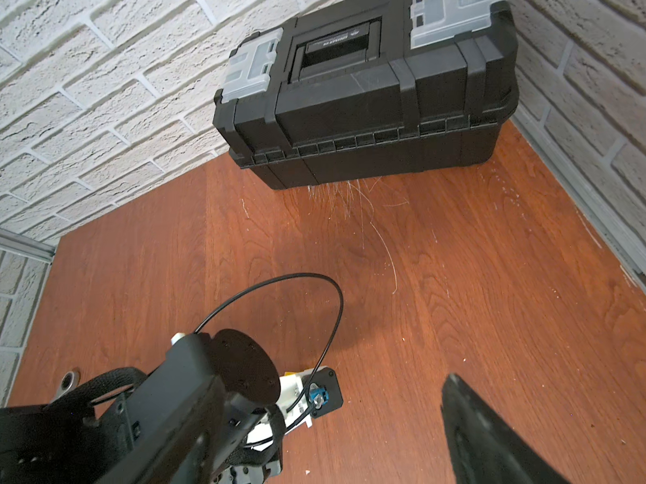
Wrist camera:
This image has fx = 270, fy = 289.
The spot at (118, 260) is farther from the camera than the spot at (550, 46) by 30.8 cm.
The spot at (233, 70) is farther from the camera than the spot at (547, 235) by 8.1 cm.
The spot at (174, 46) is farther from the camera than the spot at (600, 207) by 14.5 cm.
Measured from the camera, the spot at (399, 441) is 31.6 cm away.
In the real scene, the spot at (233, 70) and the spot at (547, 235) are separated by 49.7 cm, point to point.
